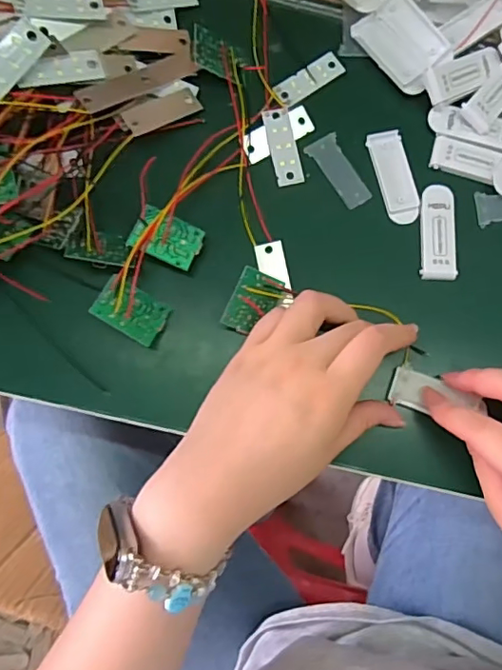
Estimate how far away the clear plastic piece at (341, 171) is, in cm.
32.6
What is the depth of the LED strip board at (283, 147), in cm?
32.3
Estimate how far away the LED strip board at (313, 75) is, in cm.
33.4
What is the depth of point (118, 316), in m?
0.29
